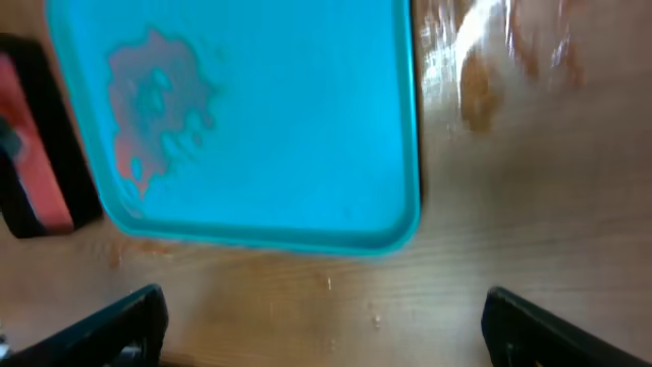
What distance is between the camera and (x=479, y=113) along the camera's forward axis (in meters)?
0.239

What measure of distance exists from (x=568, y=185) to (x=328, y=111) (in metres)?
0.187

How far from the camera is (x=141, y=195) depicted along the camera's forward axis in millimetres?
420

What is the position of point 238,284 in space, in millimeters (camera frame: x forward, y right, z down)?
(389, -99, 121)

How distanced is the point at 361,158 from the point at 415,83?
0.074 meters

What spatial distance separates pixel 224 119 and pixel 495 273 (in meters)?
0.283

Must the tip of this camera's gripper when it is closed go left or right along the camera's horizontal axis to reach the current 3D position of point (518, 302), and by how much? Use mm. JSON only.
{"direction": "right", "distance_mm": 48}

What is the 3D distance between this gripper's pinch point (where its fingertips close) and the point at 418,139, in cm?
19.6

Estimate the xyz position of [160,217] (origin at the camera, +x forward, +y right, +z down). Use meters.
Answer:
(0.417, -0.206, 0.045)

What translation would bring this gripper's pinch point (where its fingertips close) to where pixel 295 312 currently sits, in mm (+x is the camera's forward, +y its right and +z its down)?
(268, -30, 108)

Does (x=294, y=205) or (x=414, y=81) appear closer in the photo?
(x=414, y=81)

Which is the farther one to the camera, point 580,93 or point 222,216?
point 222,216

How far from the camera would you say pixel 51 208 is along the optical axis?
0.514 metres

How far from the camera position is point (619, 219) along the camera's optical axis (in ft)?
0.725

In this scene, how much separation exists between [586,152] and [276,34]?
251mm

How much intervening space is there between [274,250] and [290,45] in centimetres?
20.3

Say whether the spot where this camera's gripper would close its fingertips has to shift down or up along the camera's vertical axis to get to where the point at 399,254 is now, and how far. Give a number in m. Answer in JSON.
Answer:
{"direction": "down", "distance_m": 0.029}

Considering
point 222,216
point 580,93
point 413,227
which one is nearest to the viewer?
point 580,93

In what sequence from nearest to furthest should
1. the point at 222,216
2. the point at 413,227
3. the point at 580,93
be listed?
the point at 580,93
the point at 413,227
the point at 222,216

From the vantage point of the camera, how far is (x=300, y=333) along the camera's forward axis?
1.211ft

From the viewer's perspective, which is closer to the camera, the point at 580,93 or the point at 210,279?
the point at 580,93

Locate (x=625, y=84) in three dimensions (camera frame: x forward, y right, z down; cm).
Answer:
(20.2, 18.6, -6.0)

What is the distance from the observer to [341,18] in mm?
260

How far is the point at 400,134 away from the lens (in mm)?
265

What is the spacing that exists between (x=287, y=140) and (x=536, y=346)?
26.2 cm

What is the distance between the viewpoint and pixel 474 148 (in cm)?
24.7

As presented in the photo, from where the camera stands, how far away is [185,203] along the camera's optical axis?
0.390 m
